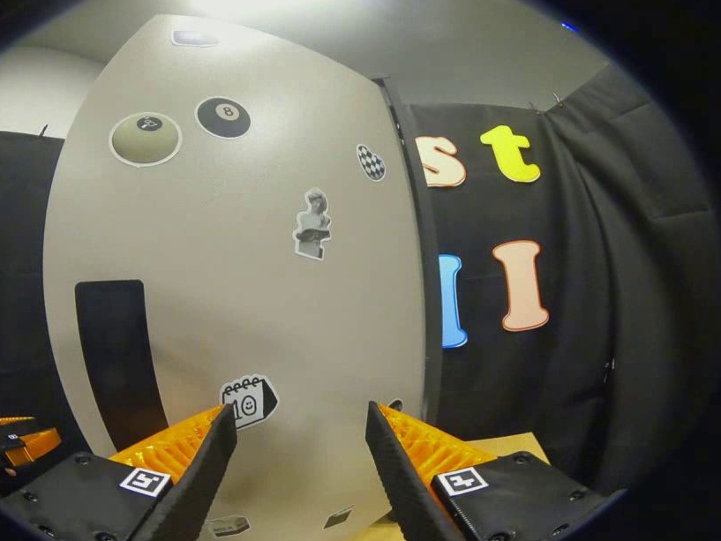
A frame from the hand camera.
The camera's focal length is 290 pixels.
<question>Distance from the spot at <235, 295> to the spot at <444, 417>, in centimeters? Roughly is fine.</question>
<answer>82 cm</answer>
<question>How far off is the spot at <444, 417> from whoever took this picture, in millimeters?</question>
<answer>723 mm</answer>
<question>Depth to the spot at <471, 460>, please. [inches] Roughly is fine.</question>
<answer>3 in</answer>
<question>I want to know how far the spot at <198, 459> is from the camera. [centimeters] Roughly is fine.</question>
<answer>7 cm</answer>
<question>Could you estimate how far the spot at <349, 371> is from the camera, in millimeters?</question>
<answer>216 mm</answer>
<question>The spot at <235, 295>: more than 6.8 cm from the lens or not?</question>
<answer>Yes</answer>
